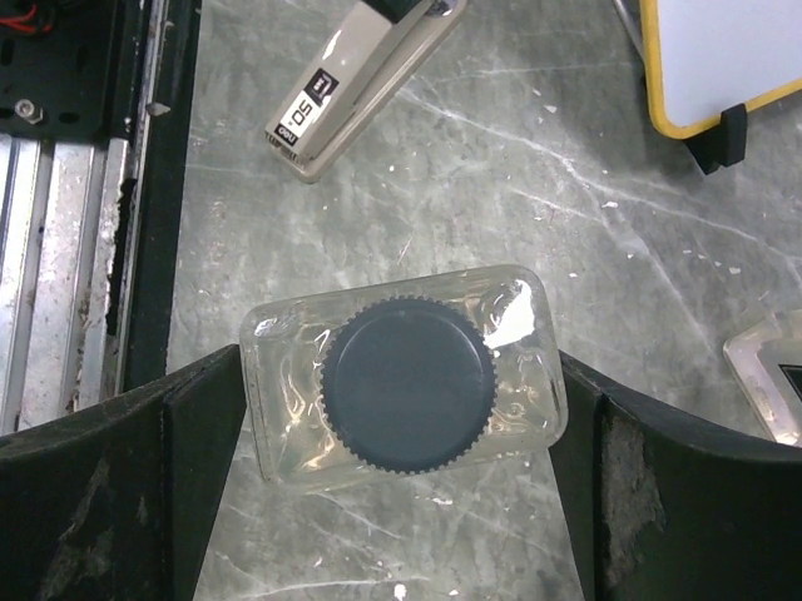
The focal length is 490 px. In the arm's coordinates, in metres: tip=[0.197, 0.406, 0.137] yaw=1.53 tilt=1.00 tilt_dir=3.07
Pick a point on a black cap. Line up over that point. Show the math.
Black cap: pixel (407, 382)
Spot straight below the gripper: (400, 352)
Gap right in the picture ≈ 0.000 m
Gap up in the picture ≈ -0.006 m
Picture right, in the arm's axes = (cos(yaw), sin(yaw)) = (cos(1.53), sin(1.53)) = (0.041, 0.999)
Picture up, in the arm's axes = (-sin(yaw), cos(yaw)) = (-0.999, 0.041)
Move = gap right * picture right + gap up * picture up = 0.000 * (0.041, 0.999) + (-0.006) * (-0.999, 0.041) = (0.006, 0.000) m
New position = tip + move = (0.197, 0.406) + (0.006, 0.000) = (0.203, 0.406) m
Length of the move = sqrt(0.006^2 + 0.000^2) = 0.006 m
Lined up already (within 0.02 m)? 0.006 < 0.02, so yes
